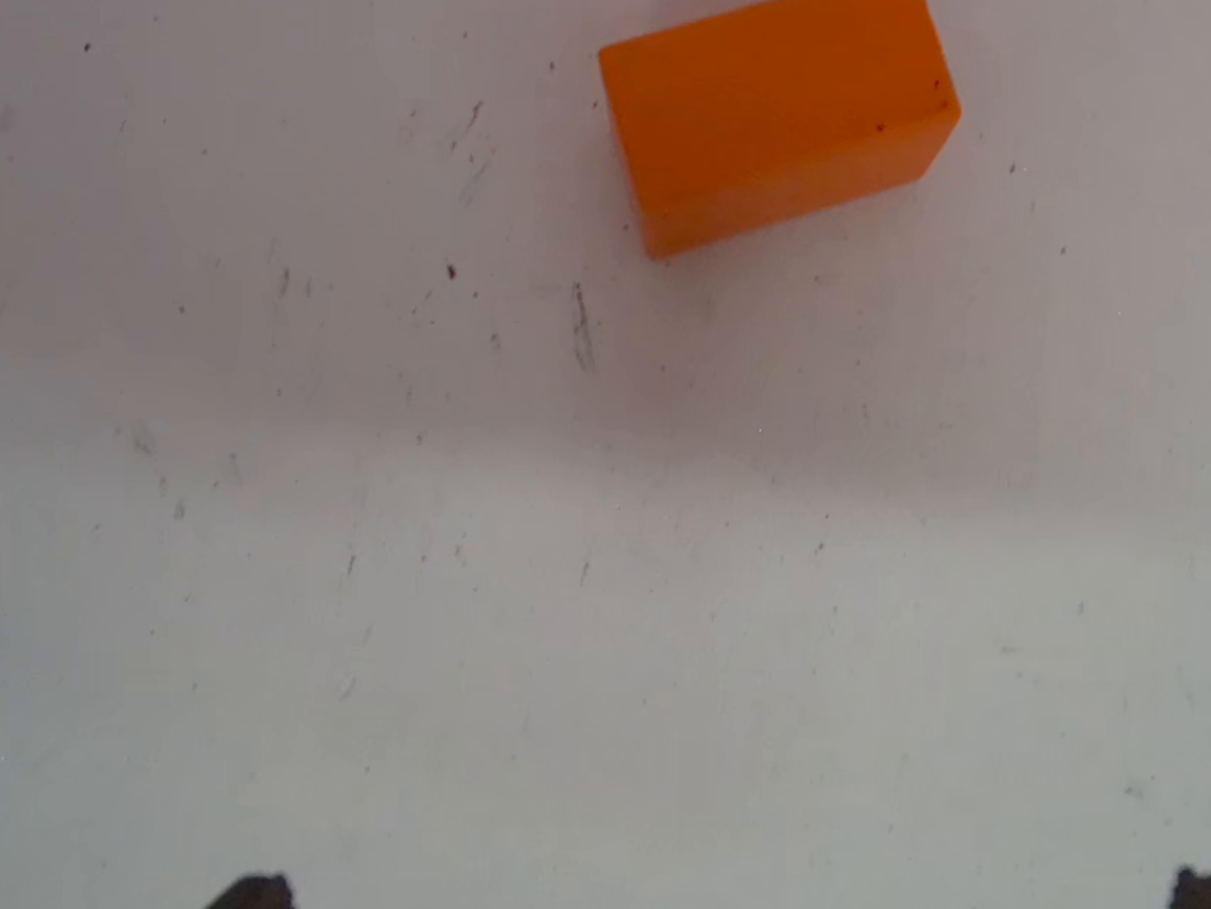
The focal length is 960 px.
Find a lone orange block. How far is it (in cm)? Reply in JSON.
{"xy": [779, 106], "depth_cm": 16.8}
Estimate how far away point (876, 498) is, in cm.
18.9
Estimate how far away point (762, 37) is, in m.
0.169
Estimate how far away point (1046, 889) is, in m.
0.180
